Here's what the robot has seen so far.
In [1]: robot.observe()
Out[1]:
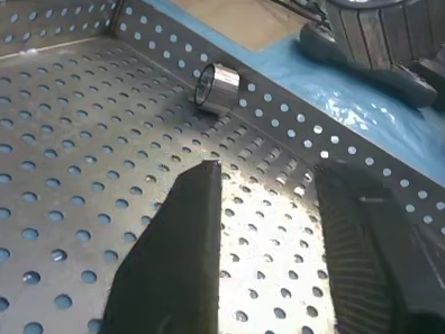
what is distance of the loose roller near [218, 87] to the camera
30.2 centimeters
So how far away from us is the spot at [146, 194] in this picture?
22.1 centimeters
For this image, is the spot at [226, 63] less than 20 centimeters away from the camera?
no
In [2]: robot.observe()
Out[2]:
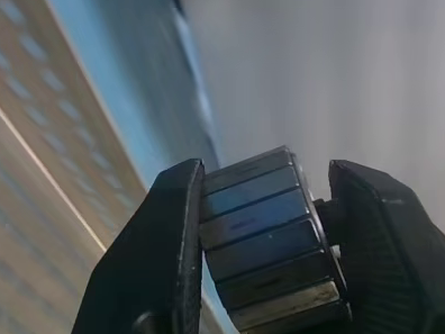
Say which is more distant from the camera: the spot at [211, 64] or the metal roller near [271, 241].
the spot at [211, 64]
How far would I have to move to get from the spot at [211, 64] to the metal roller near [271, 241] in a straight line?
50.3 centimeters
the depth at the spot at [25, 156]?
19.0 centimeters
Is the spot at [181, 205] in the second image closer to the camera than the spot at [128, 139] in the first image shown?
yes
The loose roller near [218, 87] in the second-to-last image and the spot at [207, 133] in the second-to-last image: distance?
3.3 centimeters
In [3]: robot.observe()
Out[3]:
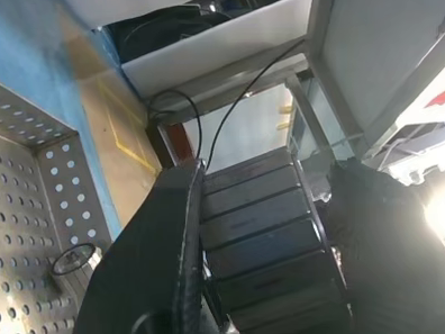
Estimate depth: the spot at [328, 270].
8.4 centimeters
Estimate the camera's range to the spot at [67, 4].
67.1 centimeters
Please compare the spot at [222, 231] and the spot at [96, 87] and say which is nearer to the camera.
the spot at [222, 231]
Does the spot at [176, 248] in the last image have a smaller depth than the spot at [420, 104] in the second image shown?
yes
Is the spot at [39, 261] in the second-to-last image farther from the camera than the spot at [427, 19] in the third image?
no
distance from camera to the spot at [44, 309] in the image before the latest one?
19.3 centimeters
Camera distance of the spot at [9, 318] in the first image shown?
14.3 centimeters
